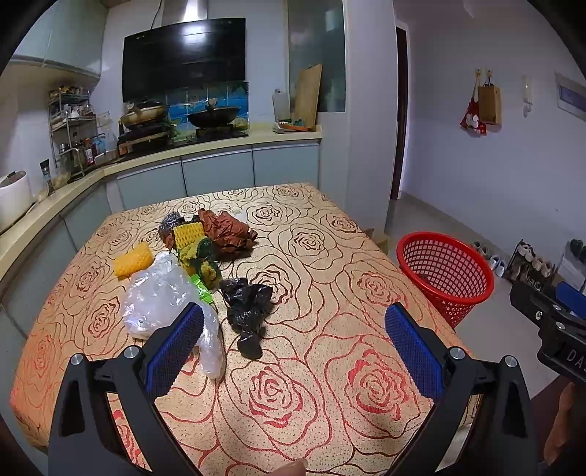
Between point column 298, row 116 and point column 223, row 311, the nearer to the camera turns out to be point column 223, row 311.
Point column 171, row 356 and point column 309, row 276 sit about 10 inches from each other.
Of point column 406, row 220 and point column 441, row 244, the lower depth value goes to point column 441, row 244.
In this image, the depth of point column 309, row 276 is roughly 12 inches.
From where the picture was taken, point column 262, row 403 is about 6 inches away.
